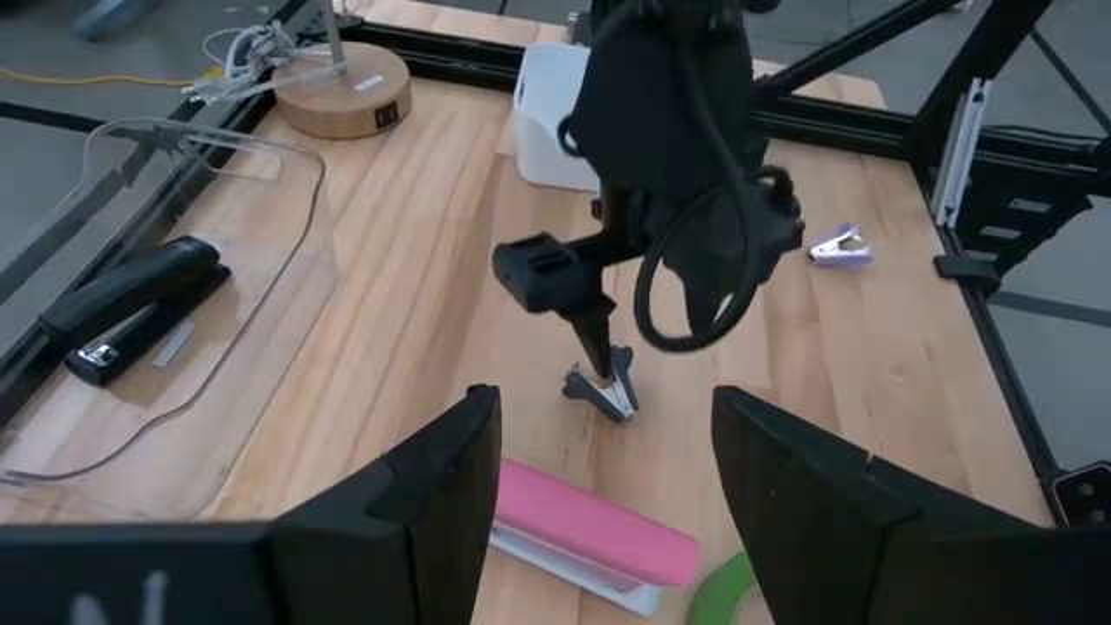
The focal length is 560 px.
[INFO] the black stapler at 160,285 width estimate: 2.2 inches
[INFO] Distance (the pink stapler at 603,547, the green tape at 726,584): 3.7 inches
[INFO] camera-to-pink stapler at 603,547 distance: 11.4 inches
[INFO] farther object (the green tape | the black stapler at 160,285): the black stapler
